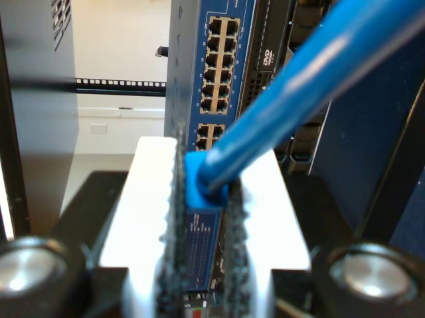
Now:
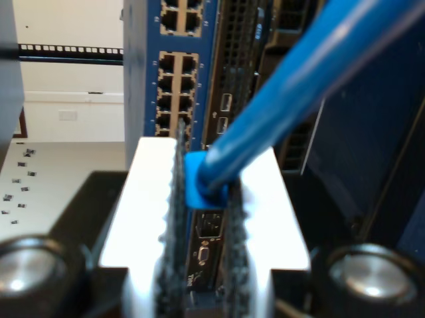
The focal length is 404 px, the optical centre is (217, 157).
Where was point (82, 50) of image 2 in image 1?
[122, 83]
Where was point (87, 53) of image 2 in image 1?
[127, 86]
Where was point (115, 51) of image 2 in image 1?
[151, 84]
